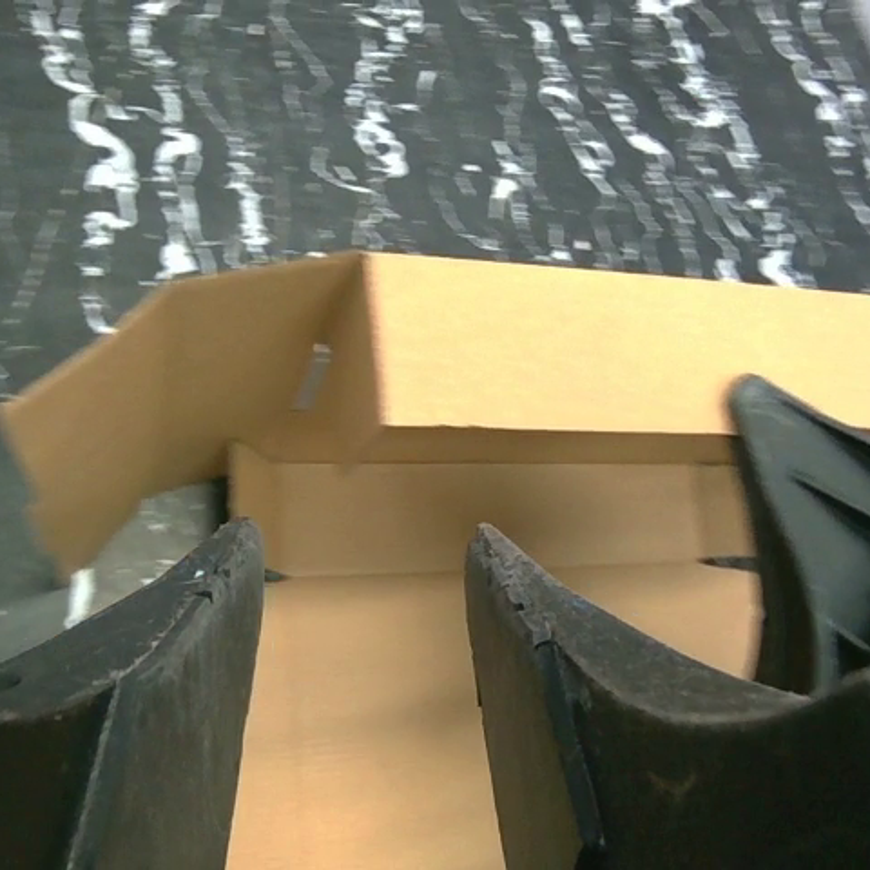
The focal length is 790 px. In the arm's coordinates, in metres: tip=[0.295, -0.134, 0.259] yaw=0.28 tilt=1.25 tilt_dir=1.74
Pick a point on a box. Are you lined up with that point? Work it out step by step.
Box: at (513, 406)
Spot straight below the gripper: (203, 654)
Offset right in the image ≈ 0.071 m
Offset up in the image ≈ 0.061 m
Image right, in the arm's axes = (cos(yaw), sin(yaw)) = (cos(0.28), sin(0.28)) = (0.961, 0.276)
Image up, in the arm's axes = (-sin(yaw), cos(yaw)) = (-0.276, 0.961)
Move = offset right × image right + offset up × image up = 0.071 × (0.961, 0.276) + 0.061 × (-0.276, 0.961) = (0.051, 0.078) m
New position = tip + move = (0.295, -0.134) + (0.051, 0.078) = (0.346, -0.056) m
Distance to move = √(0.051² + 0.078²) = 0.093 m
Lined up (within 0.02 m)? 0.093 ≥ 0.02, so no
